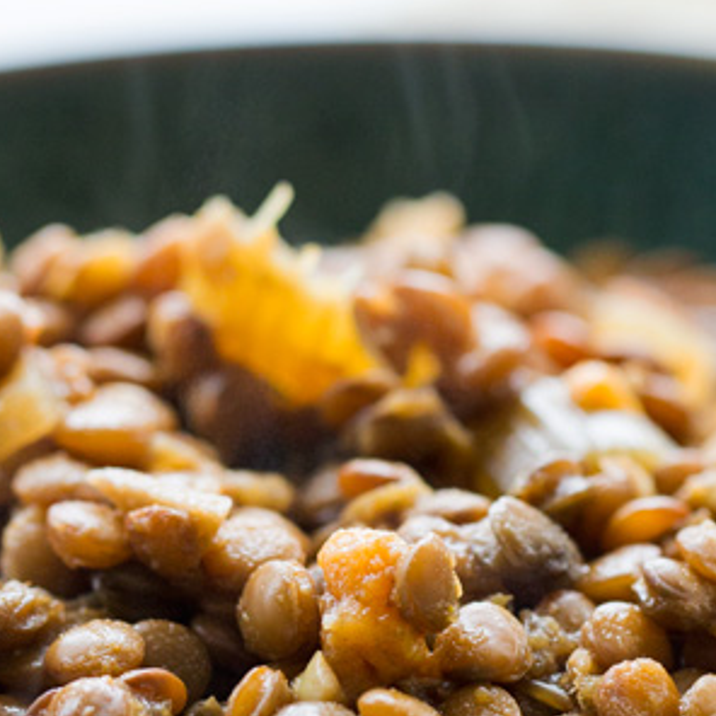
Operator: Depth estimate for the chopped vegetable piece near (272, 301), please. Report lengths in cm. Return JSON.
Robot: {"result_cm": 24.3}
